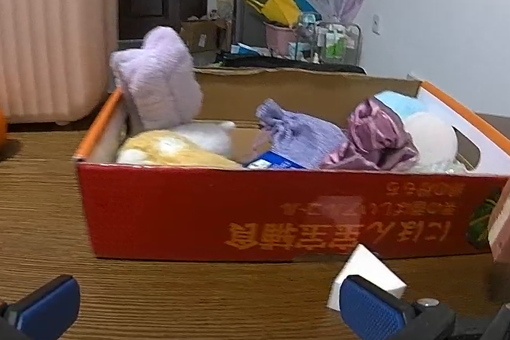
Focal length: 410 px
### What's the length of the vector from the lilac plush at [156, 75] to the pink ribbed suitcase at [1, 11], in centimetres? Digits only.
22.0

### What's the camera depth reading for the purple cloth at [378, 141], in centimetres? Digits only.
25.6

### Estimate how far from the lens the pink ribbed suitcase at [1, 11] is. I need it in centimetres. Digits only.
35.9

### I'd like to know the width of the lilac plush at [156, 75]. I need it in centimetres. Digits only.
5.2

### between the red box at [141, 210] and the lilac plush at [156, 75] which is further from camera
lilac plush

